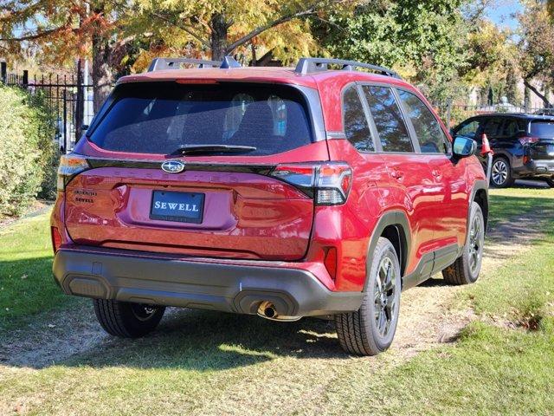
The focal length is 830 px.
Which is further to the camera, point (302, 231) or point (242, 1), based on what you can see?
point (242, 1)

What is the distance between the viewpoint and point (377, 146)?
216 inches

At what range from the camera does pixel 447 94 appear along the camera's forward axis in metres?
38.5

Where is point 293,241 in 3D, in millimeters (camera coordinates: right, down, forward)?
(89, 185, 4625)

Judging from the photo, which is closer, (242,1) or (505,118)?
(242,1)

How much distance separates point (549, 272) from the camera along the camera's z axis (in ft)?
26.3

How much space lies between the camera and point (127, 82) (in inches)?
206

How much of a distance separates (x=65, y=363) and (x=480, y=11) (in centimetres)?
3696

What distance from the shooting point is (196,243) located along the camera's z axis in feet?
15.7

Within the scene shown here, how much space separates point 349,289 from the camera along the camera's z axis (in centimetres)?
483

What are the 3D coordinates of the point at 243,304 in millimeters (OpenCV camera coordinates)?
(-188, 544, 4707)

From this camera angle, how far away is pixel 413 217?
579 centimetres

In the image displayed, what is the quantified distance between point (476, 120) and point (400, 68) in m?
4.99

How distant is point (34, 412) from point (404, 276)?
2.67 metres

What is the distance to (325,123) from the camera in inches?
190

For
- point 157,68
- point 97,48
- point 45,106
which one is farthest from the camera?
point 97,48

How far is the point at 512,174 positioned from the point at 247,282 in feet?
54.0

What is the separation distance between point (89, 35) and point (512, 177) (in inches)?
405

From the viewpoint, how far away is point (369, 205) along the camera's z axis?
4996 mm

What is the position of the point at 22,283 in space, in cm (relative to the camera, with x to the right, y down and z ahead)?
(-235, 70, 770)

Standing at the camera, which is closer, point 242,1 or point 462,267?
point 462,267

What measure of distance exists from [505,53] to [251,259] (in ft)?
136

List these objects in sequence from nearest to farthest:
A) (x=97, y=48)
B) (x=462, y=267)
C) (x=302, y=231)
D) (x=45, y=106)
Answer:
(x=302, y=231), (x=462, y=267), (x=45, y=106), (x=97, y=48)
